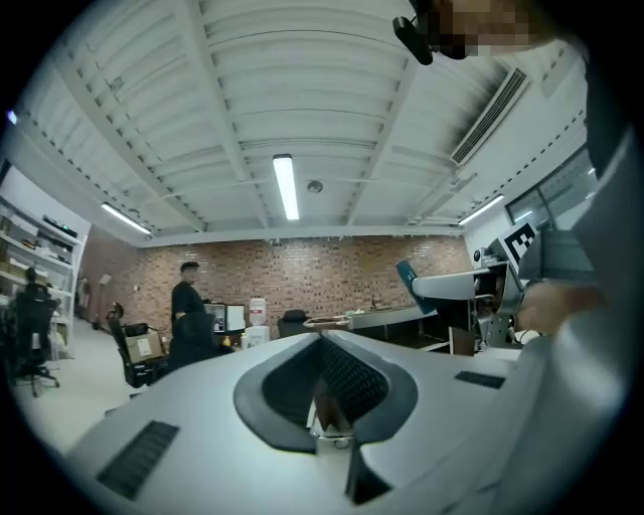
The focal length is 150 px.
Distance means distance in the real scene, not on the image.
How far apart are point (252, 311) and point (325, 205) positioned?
313.5 cm

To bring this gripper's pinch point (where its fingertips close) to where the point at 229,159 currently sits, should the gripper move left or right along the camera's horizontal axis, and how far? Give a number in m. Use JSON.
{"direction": "left", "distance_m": 1.629}

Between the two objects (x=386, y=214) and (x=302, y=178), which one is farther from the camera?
(x=386, y=214)

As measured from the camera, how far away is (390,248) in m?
4.16

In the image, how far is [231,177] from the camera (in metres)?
2.72

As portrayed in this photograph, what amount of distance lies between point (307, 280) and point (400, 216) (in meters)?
3.41

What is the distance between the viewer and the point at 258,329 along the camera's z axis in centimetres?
300.0

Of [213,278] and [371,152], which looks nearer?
[371,152]

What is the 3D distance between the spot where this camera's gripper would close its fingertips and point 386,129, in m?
3.00

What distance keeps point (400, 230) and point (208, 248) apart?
5.64m

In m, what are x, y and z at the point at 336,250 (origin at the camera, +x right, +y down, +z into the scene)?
(0.335, -0.056, 4.037)

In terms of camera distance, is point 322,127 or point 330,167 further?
point 330,167

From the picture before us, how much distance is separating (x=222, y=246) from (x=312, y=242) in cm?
252.2

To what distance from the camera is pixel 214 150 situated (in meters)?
2.08

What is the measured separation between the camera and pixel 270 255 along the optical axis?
151.99 inches

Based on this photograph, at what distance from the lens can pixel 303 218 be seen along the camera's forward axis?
4.26 meters

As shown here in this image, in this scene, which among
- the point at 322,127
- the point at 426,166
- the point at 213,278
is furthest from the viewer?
the point at 213,278

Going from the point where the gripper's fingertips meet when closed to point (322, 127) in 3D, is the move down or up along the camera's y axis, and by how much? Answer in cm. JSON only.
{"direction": "up", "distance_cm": 213.7}

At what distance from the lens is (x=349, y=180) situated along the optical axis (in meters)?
2.94

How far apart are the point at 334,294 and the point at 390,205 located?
2.80 metres

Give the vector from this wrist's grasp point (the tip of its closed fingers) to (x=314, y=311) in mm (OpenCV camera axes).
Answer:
(-236, 1348, 3409)

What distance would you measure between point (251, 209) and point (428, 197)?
4.71 meters

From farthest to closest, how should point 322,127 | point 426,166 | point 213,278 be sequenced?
point 213,278, point 426,166, point 322,127

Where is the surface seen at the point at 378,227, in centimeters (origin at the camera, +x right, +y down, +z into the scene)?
(159.8, -73.6, 427.7)

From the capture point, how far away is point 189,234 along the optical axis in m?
3.74

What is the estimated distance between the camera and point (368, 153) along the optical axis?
2.60 m

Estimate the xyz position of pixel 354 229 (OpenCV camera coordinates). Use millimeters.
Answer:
(860, -651, 4198)
